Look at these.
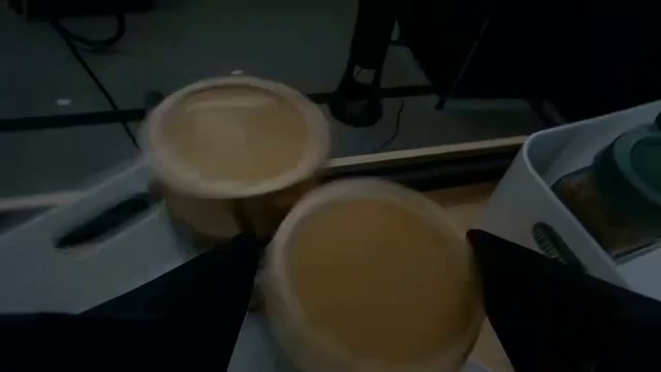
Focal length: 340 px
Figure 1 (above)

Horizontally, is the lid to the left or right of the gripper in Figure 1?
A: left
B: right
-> B
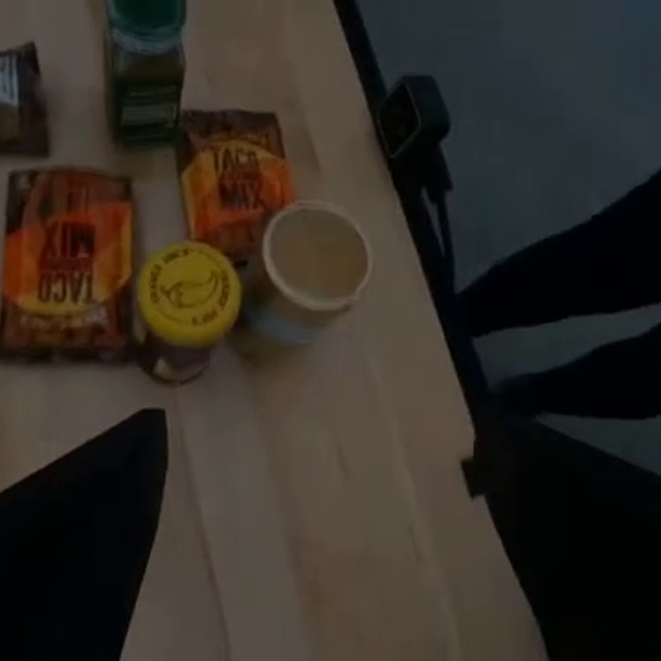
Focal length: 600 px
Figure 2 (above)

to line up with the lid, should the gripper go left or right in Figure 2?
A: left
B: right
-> A
